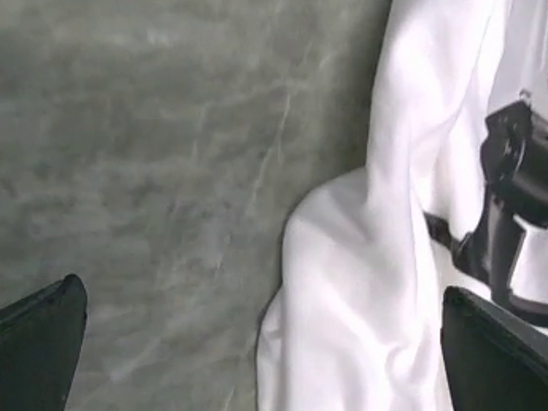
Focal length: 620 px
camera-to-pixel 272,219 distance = 23.5 cm
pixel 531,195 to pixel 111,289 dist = 18.0 cm
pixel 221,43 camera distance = 20.4 cm
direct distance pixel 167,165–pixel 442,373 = 14.7 cm
